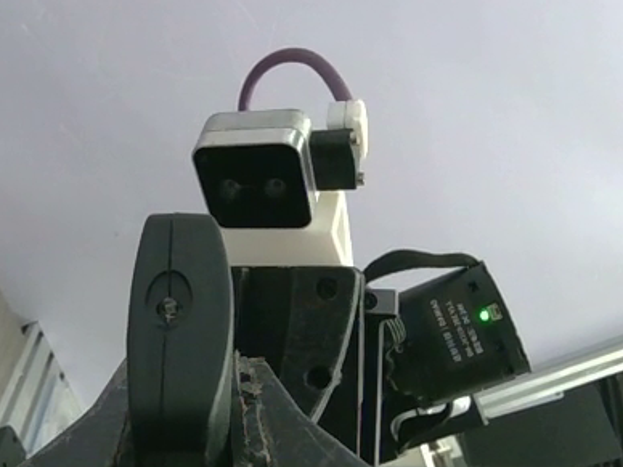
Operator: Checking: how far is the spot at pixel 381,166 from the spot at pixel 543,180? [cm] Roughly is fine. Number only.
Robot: 19
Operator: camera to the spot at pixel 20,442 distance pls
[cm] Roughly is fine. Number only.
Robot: 60
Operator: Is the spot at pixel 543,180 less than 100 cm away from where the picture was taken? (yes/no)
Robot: Yes
